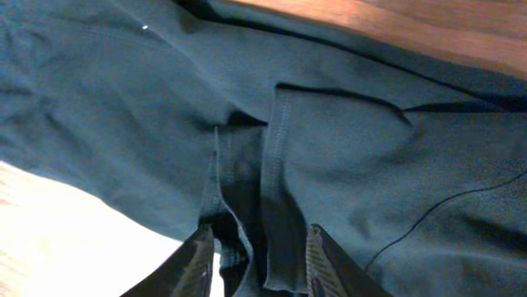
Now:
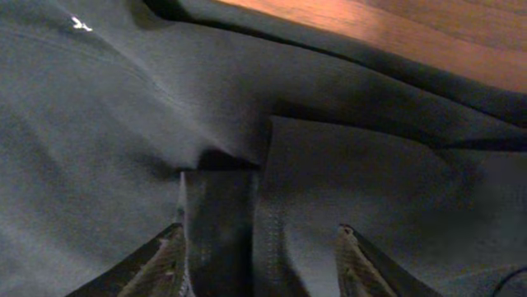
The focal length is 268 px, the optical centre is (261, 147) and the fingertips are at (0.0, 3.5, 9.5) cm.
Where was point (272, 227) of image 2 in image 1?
[275, 164]
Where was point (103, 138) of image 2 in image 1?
[164, 104]
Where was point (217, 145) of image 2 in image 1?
[239, 108]
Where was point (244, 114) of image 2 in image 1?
[256, 87]
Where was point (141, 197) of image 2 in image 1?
[190, 143]
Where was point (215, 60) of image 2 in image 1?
[234, 50]
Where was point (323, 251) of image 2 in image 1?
[309, 181]
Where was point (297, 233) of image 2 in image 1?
[293, 169]
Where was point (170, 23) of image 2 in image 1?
[204, 25]
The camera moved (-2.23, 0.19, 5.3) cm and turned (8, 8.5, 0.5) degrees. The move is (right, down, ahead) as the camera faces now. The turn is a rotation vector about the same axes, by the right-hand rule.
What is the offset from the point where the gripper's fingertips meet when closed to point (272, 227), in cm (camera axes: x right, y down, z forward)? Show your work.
Match in image 1: (275, 164)
Lens distortion: small
Corrected for the turn = (275, 164) rotated by (-8, -8.5, -0.5) degrees = (235, 202)
Disparity in x = 235 - 272 = -37 px
Pixels from centre = 235 - 261 = -26 px
Depth = (focal length * move right - pixels from centre * move ahead) / disparity = (268 * (-2.23) - (-26) * 5.3) / (-37) = (-597.64 - (-137.8)) / (-37) = -459.84 / (-37) = 12.4 cm
Right of the camera = (x - centre x) * depth / focal length = (272 - 261) * 12.4 / 268 = 0.5 cm
Down from the camera = (y - centre y) * depth / focal length = (227 - 147) * 12.4 / 268 = 3.7 cm
Offset = (right, down, depth) - fingertips = (0.5, 3.7, 12.4) - (0.0, 3.5, 9.5) = (0.5, 0.2, 2.9) cm
Between the fingers? no
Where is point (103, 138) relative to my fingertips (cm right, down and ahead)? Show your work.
Match in image 1: (164, 104)
Lens distortion: small, but the shift is too small to rely on once the turn is undone
Depth ~ 13.4 cm
Right of the camera = (x - centre x) * depth / focal length = (103 - 261) * 13.4 / 268 = -7.9 cm
Down from the camera = (y - centre y) * depth / focal length = (138 - 147) * 13.4 / 268 = -0.5 cm
Offset = (right, down, depth) - fingertips = (-7.9, -0.5, 13.4) - (0.0, 3.5, 9.5) = (-7.9, -4.0, 3.9) cm
Between the fingers? no
